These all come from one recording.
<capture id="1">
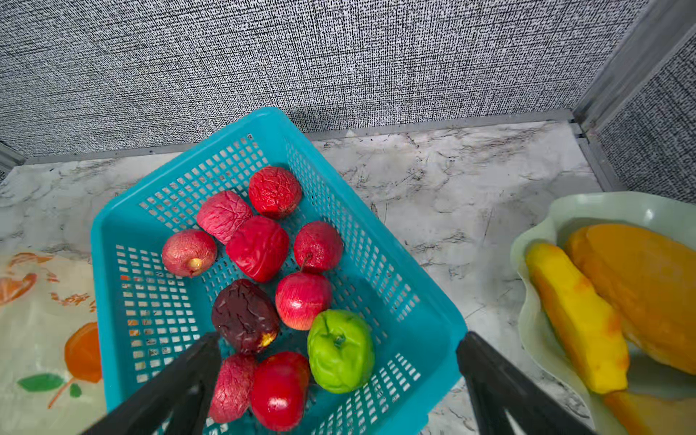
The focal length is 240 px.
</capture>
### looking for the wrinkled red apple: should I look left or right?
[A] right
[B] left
B

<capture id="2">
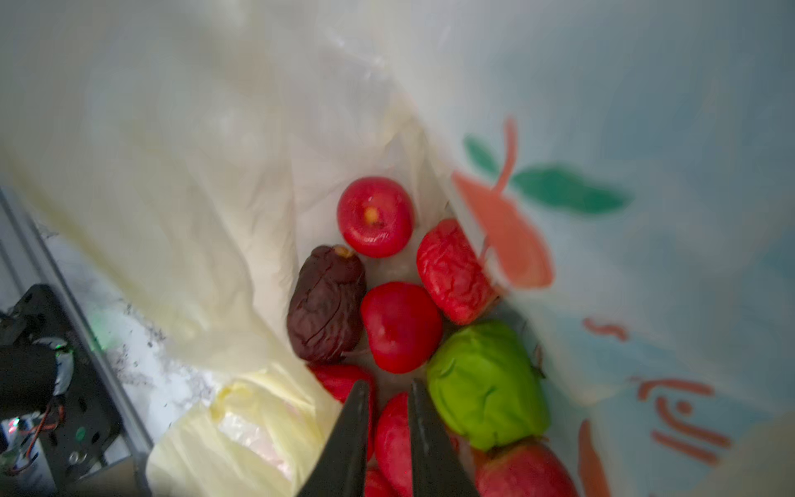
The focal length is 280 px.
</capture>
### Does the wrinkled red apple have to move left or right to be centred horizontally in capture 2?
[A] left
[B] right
A

